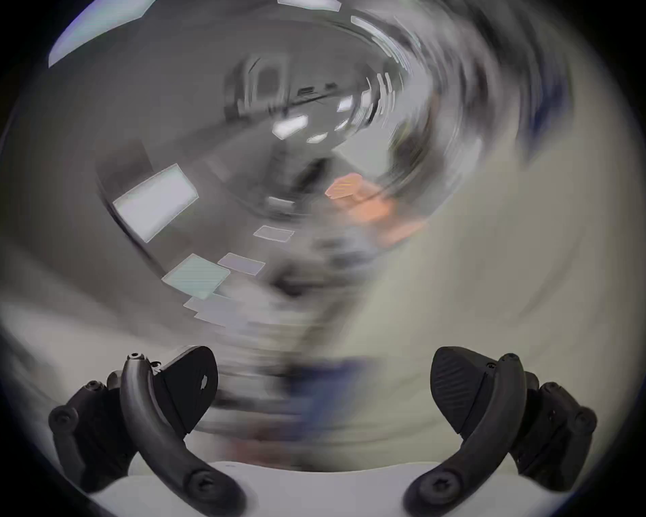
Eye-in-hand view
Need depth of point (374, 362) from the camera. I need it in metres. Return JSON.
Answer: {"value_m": 0.540}
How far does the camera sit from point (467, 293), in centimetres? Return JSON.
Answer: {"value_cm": 41.3}
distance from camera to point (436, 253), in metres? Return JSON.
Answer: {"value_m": 0.675}
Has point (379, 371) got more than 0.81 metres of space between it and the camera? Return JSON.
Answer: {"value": false}
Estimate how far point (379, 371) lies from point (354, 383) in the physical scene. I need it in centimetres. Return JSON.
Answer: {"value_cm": 10.3}
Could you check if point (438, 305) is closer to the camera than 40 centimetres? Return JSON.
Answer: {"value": false}
